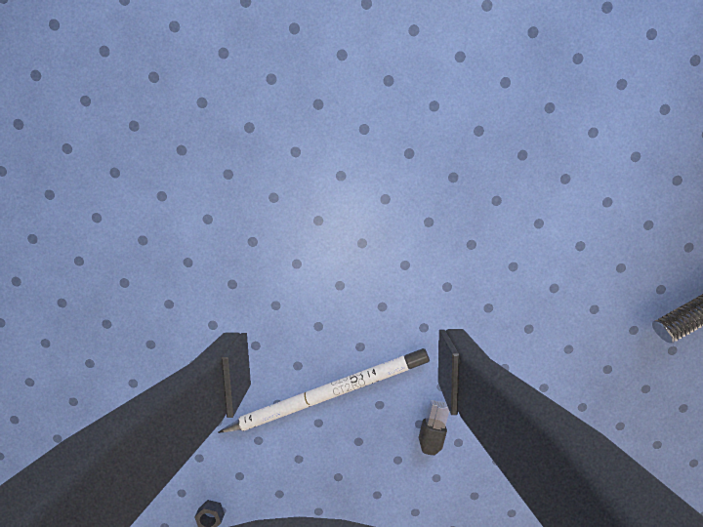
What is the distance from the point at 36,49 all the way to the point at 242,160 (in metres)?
0.130

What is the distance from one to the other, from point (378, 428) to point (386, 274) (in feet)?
0.348

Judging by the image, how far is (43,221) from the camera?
0.815 ft

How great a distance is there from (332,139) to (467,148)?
80mm

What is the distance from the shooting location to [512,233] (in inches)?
9.87

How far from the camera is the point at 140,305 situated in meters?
0.258

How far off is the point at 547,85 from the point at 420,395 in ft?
0.675

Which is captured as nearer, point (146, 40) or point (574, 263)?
point (146, 40)

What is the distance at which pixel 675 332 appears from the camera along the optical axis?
242mm

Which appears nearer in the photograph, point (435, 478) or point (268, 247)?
point (268, 247)

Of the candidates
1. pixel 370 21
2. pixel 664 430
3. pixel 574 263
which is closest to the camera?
pixel 370 21

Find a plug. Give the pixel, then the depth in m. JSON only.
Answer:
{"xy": [434, 427], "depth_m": 0.260}

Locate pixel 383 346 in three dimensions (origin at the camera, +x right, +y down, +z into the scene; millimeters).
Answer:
(21, 54, 263)

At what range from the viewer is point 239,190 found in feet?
0.806

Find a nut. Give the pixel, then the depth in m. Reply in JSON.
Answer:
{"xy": [211, 509], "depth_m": 0.275}

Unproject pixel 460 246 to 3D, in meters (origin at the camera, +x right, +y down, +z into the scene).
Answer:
(0.068, -0.011, 0.252)

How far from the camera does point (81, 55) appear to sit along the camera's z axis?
232 mm

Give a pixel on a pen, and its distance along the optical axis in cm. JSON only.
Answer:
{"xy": [329, 390], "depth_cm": 25.9}

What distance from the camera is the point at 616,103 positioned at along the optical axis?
0.238m

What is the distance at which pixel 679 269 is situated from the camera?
0.837 ft
